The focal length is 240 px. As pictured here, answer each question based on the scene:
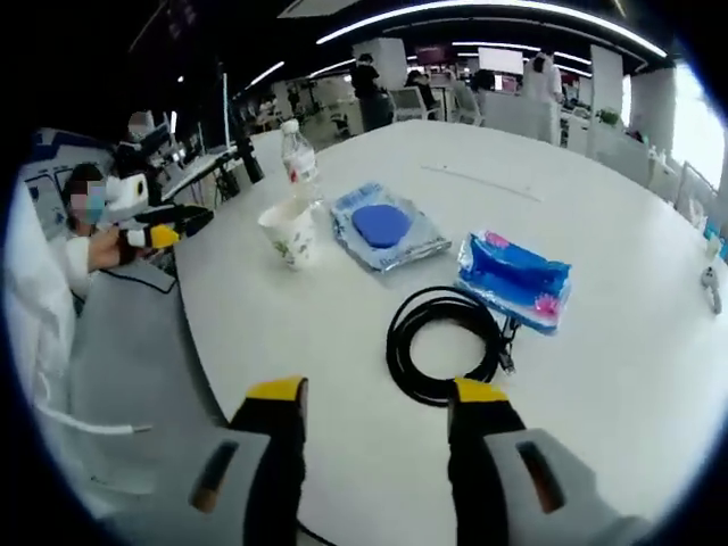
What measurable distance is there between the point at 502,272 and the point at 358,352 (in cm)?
17.9

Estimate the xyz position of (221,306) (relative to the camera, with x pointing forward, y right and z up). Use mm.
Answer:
(297, -224, -45)

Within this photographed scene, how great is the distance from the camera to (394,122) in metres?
2.629

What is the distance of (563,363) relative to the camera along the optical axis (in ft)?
0.551

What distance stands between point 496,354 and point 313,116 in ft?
18.865

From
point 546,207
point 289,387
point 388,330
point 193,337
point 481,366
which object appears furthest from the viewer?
point 546,207

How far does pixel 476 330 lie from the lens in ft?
0.713

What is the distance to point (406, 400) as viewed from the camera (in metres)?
0.183

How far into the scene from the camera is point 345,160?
2.069ft

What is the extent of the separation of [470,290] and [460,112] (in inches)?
108.76

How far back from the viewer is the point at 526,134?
3.476 ft

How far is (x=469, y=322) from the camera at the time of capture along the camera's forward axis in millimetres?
224

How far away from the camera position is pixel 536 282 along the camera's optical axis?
22.1 cm

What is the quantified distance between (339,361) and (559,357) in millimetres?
221

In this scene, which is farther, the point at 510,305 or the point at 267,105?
the point at 267,105

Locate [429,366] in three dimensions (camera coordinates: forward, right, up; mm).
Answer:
(202, 50, -82)

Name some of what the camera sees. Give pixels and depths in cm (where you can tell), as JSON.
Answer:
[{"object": "cable", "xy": [446, 345]}, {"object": "flat pouch", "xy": [387, 230], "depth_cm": 33.4}, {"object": "blue pack", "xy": [513, 280], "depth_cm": 23.7}]

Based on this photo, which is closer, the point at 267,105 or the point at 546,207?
the point at 546,207
